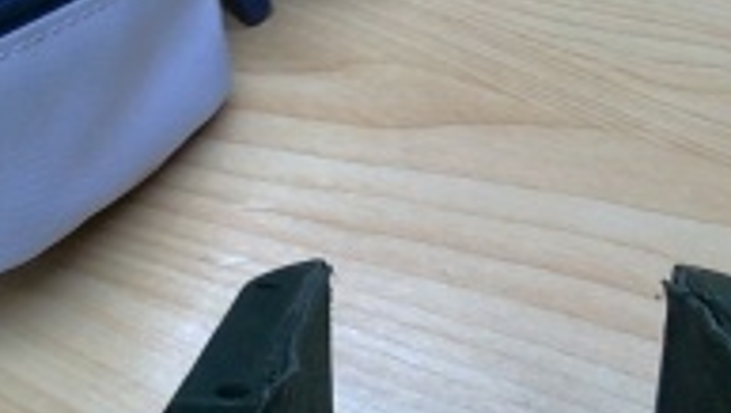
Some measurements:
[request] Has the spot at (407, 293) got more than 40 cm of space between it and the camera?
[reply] No.
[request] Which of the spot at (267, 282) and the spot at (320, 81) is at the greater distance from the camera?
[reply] The spot at (320, 81).
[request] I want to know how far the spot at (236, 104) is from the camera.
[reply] 19.4 cm.
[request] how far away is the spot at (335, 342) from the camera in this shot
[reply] 14.9 cm.
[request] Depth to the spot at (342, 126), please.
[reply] 18.8 cm.
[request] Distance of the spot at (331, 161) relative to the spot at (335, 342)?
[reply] 4.7 cm.
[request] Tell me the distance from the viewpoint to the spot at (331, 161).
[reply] 18.1 cm.
